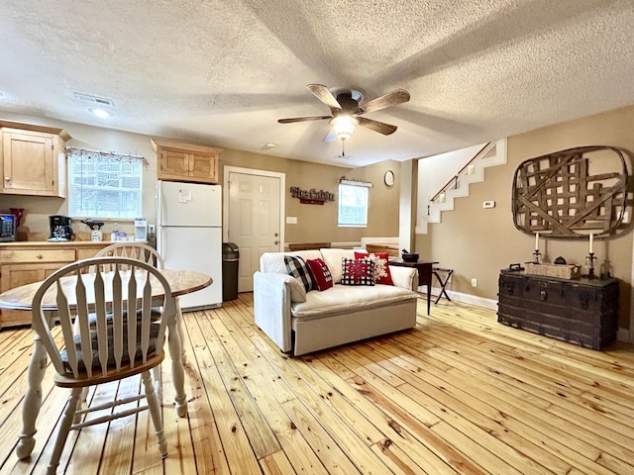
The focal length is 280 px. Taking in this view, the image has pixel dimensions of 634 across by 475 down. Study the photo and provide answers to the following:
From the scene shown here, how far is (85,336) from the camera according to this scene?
1217 mm

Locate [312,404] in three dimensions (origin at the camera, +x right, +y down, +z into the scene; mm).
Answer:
(-29, 1084, 1807)

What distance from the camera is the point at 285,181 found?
5.07 m

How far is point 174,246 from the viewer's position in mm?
3588

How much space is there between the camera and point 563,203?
3221mm

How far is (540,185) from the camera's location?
340 cm

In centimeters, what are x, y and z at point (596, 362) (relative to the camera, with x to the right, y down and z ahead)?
(242, 108, 241)

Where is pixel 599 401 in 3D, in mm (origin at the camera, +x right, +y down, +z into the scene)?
(1885, 1093, 1854)

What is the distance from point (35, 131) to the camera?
3123mm

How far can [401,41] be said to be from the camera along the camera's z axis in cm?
188

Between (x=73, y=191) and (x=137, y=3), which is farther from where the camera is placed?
(x=73, y=191)

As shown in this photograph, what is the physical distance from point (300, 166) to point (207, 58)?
3.15 meters

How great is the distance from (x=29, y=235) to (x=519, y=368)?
535cm

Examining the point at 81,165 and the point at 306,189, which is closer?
the point at 81,165

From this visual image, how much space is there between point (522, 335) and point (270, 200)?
400 centimetres

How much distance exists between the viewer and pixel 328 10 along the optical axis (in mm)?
1640

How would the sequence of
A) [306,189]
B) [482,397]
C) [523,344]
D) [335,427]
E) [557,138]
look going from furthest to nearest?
[306,189], [557,138], [523,344], [482,397], [335,427]

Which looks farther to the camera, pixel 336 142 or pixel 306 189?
pixel 306 189

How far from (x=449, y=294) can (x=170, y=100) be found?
4.57 metres

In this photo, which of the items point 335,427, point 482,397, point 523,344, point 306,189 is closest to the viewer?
point 335,427

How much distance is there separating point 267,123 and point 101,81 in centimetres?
160

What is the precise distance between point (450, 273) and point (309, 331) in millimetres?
2827

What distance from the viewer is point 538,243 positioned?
345 centimetres
